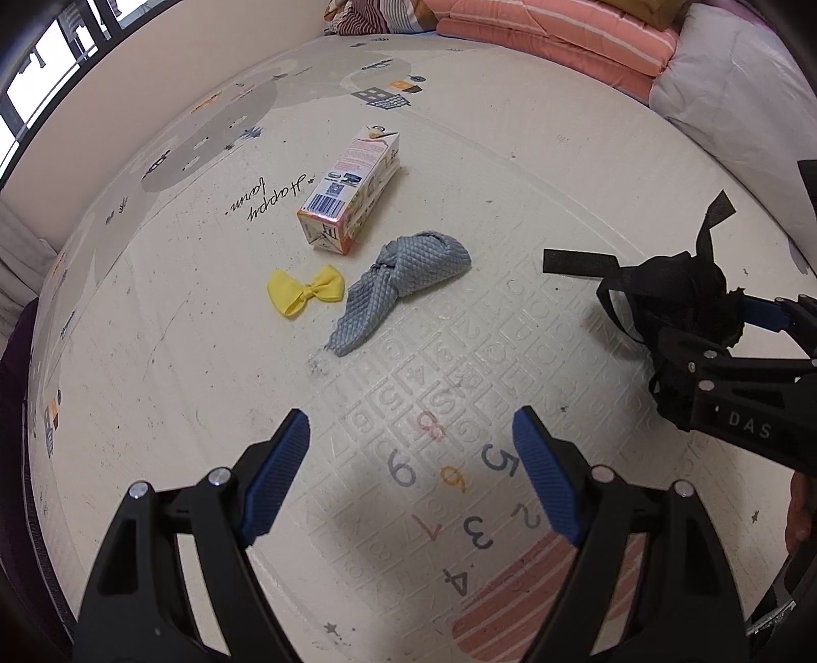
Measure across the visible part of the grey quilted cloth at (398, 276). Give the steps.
Real span ≈ 9.8 cm
Edge pixels: (341, 317), (452, 238)
Span in the image = √((452 - 341)² + (317 - 238)²) = 136 px
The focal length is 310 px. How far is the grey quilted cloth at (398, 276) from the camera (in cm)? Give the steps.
Distance = focal length × real span / span in the image = 310 × 9.8 / 136 = 22.3 cm
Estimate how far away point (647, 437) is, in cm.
16.3
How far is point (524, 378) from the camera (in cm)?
19.4
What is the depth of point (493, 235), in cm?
24.0
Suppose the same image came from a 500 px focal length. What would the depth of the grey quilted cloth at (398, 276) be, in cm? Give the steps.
Distance = focal length × real span / span in the image = 500 × 9.8 / 136 = 36.0 cm
